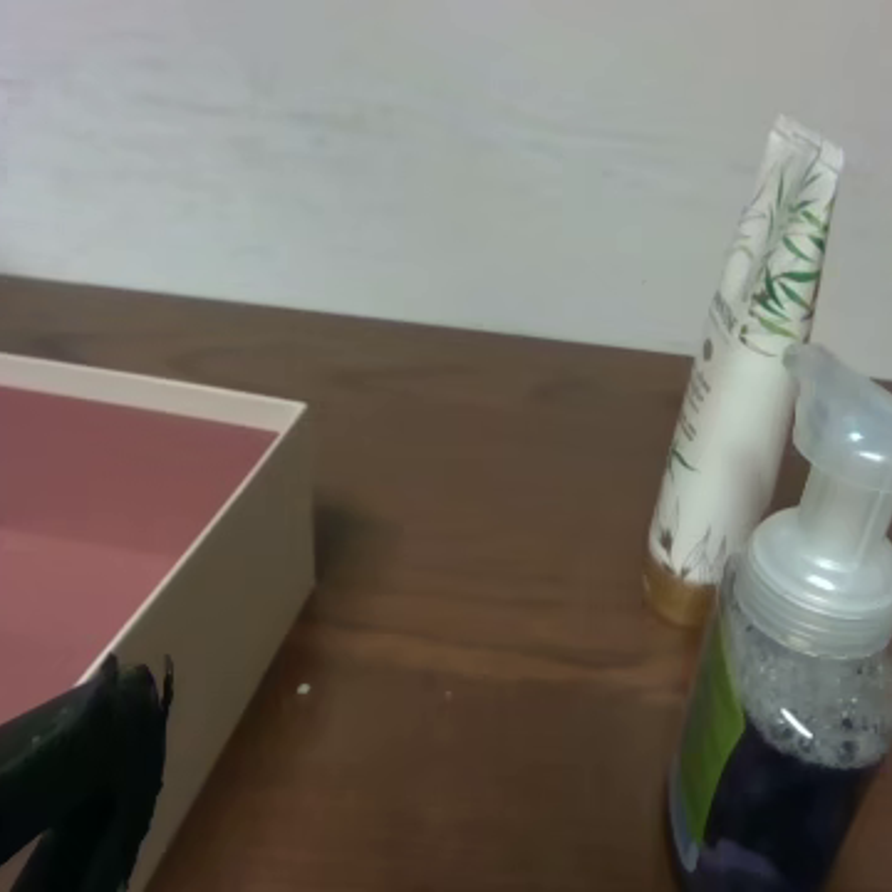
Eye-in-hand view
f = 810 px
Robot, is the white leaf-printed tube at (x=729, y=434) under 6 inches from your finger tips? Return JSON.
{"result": false}

